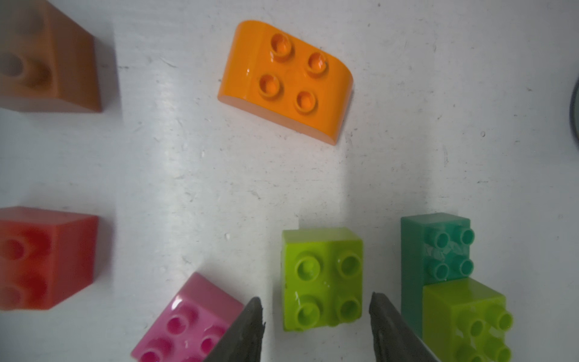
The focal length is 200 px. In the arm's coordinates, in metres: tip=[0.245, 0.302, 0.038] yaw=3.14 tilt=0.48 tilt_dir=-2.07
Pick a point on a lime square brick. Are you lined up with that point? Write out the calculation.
Lime square brick: pixel (323, 275)
Going straight down, the gripper lands at: (308, 303)
Error right in the picture ≈ 0.003 m
Error up in the picture ≈ 0.016 m
Picture right, in the arm's axes = (cos(yaw), sin(yaw)) = (cos(3.14), sin(3.14)) = (-1.000, 0.002)
Picture up, in the arm's axes = (-sin(yaw), cos(yaw)) = (-0.002, -1.000)
Move = error right × picture right + error up × picture up = 0.003 × (-1.000, 0.002) + 0.016 × (-0.002, -1.000) = (-0.003, -0.016) m
Target = tip + move = (0.245, 0.302) + (-0.003, -0.016) = (0.242, 0.286) m
Length of the move = √((-0.003)² + (-0.016)²) = 0.016 m
Lined up (within 0.02 m)? 0.016 < 0.02, so yes
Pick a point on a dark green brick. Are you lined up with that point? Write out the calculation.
Dark green brick: pixel (439, 248)
Going straight down, the gripper lands at: (308, 303)
Error right in the picture ≈ 0.071 m
Error up in the picture ≈ 0.020 m
Picture right, in the arm's axes = (cos(yaw), sin(yaw)) = (cos(3.14), sin(3.14)) = (-1.000, 0.002)
Picture up, in the arm's axes = (-sin(yaw), cos(yaw)) = (-0.002, -1.000)
Move = error right × picture right + error up × picture up = 0.071 × (-1.000, 0.002) + 0.020 × (-0.002, -1.000) = (-0.071, -0.020) m
Target = tip + move = (0.245, 0.302) + (-0.071, -0.020) = (0.174, 0.282) m
Length of the move = √((-0.071)² + (-0.020)²) = 0.074 m
Lined up (within 0.02 m)? 0.074 ≥ 0.02, so no
